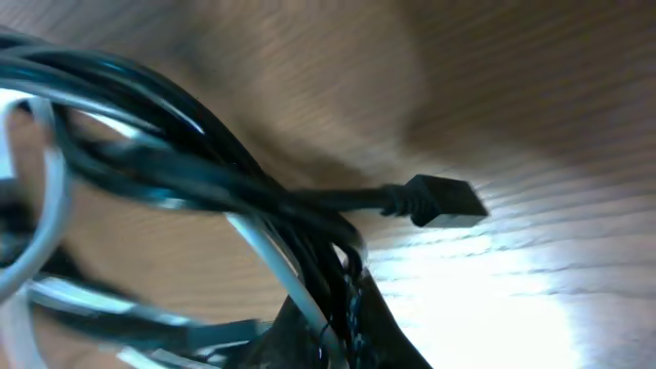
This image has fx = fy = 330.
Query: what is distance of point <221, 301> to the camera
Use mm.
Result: 209 millimetres
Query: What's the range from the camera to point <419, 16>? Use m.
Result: 0.129 metres
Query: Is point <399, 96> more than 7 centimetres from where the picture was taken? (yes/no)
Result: yes
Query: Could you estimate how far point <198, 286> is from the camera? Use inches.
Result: 8.5 inches
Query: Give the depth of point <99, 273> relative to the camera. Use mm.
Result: 266 millimetres
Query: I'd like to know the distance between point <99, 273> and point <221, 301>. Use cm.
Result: 13.0 centimetres
